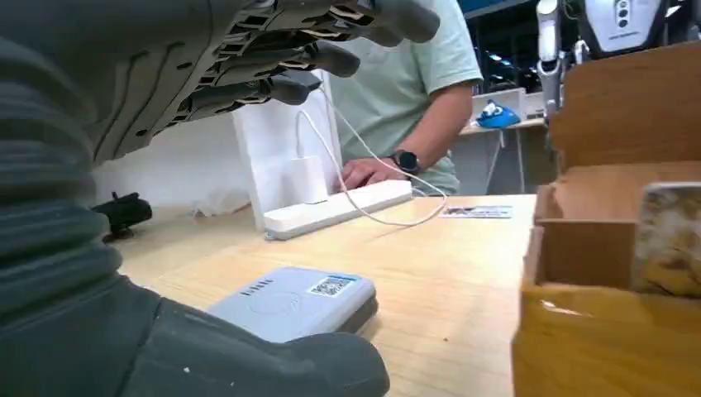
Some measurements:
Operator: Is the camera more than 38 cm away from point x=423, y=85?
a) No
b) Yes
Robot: b
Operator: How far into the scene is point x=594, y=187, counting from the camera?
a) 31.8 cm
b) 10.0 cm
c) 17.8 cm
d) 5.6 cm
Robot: c
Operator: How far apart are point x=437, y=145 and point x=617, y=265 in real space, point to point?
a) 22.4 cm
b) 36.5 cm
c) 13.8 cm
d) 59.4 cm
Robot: d
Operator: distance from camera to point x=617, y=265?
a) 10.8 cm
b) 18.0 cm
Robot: a
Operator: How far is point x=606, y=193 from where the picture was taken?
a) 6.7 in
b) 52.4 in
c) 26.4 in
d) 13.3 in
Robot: a
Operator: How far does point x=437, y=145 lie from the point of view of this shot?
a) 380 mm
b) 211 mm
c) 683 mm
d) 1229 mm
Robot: c
